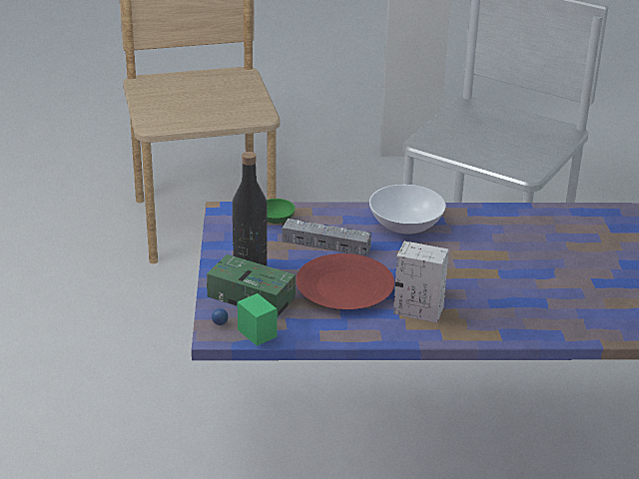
**how far away is the spot at pixel (77, 120) from the camera in this shot
(in m)**
4.73 m

**Given 1.4 m, is the bottle at (250, 216) nearer the camera than that? Return a boolean.**
false

**which is nearer, the block at (257, 319) or the bowl at (406, 208)**
the block

**the depth at the box at (326, 237) (m)?**
2.88 m

